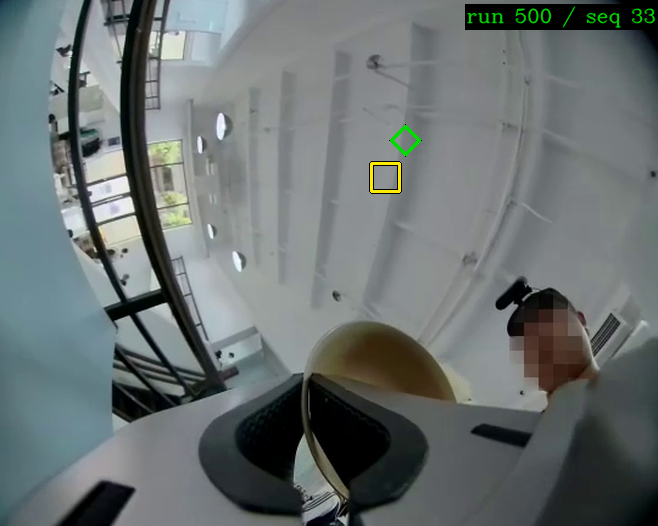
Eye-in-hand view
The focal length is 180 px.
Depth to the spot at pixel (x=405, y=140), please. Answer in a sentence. That's 2.21 m.
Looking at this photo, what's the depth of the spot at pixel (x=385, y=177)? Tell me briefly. 2.71 m from the camera.
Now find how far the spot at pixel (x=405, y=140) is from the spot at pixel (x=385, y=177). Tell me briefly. ~0.61 m
